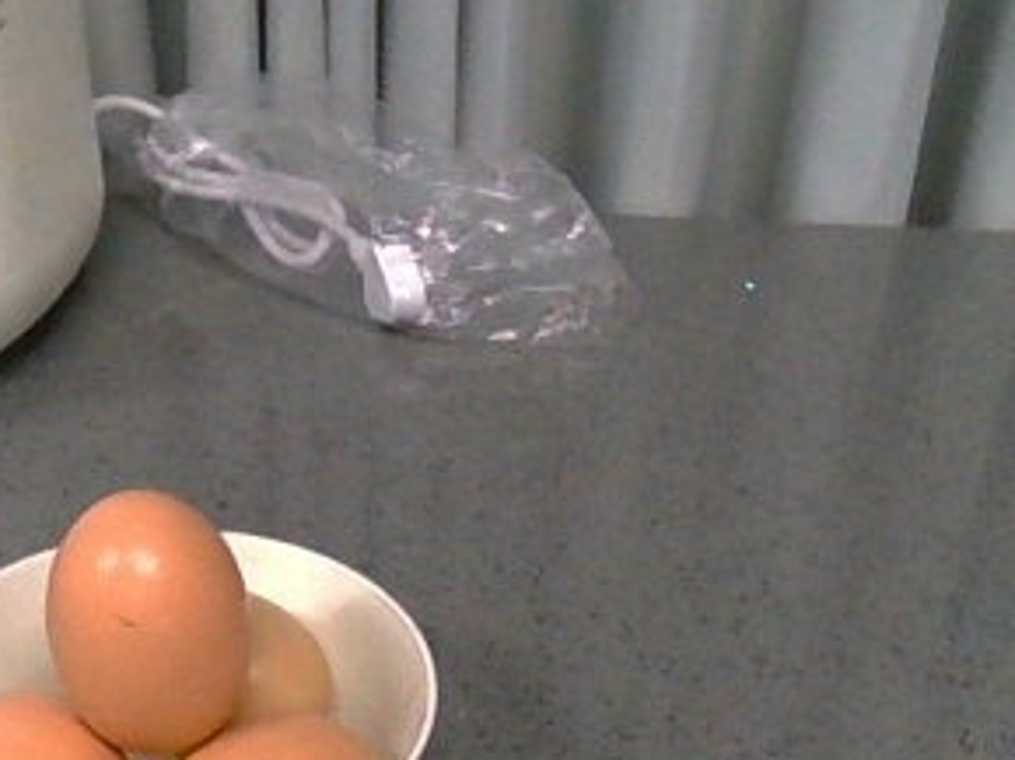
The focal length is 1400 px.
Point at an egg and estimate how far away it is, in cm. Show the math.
Pixel: (145, 579)
Endpoints: (147, 492), (147, 751)
Span in the image = 751 - 492 = 259 px
Real span ≈ 5.4 cm
Distance = focal length · real span / span in the image = 1400 · 5.4 / 259 = 29.2 cm
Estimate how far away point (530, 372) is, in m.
0.546
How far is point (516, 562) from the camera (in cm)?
43.3
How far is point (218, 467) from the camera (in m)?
0.481
